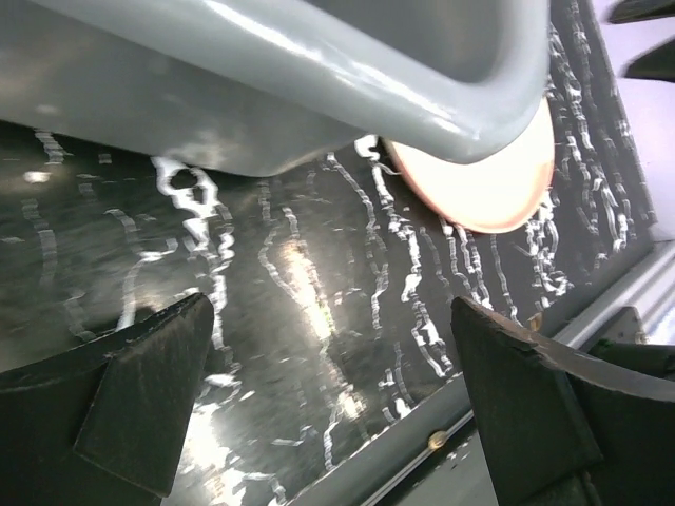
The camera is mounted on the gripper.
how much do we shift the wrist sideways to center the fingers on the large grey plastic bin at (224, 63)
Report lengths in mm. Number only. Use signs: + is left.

+21

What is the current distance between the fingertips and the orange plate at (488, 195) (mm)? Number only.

244

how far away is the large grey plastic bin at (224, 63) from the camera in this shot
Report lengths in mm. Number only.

82

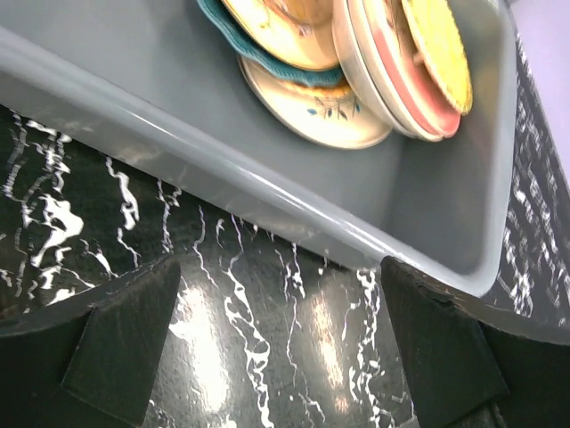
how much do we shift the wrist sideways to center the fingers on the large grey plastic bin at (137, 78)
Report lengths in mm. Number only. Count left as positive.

+146

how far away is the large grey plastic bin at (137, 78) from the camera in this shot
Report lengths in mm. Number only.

340

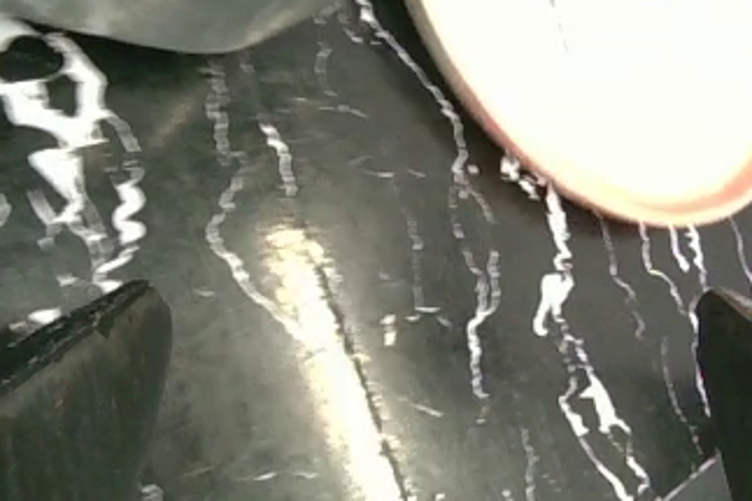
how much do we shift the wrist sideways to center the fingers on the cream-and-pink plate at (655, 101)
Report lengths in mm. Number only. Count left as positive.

-77

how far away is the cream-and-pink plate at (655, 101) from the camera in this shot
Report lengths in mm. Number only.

332

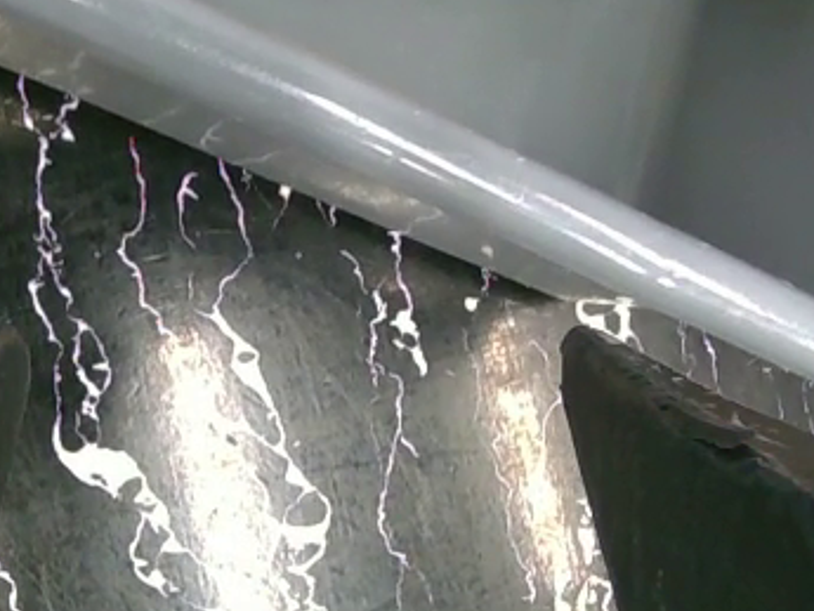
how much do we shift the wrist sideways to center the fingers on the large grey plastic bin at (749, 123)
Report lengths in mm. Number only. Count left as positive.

-174

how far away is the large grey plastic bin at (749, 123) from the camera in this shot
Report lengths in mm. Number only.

361

